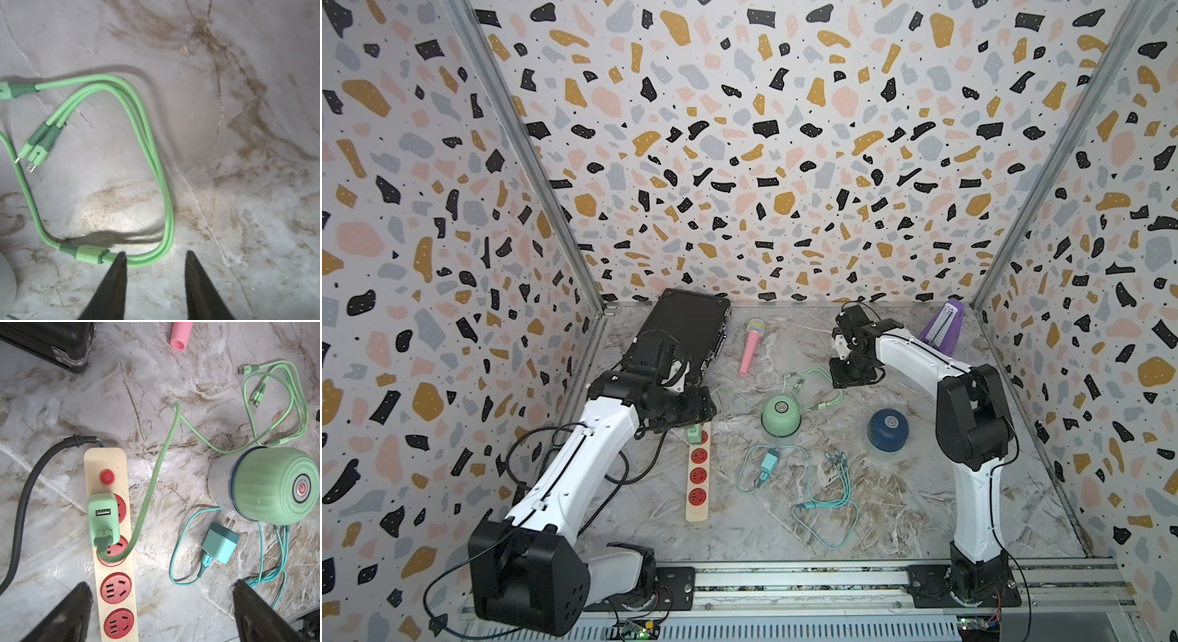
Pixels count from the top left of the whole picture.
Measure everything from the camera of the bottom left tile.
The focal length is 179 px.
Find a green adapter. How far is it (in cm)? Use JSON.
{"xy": [103, 521], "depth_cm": 15.9}
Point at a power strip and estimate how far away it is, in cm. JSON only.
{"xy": [115, 599], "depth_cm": 21.7}
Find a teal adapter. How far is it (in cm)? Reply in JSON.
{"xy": [221, 543], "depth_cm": 25.6}
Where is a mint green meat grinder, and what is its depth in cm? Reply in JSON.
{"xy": [269, 485], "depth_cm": 18.2}
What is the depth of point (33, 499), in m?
0.204
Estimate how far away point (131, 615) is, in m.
0.228
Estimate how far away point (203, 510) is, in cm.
27.6
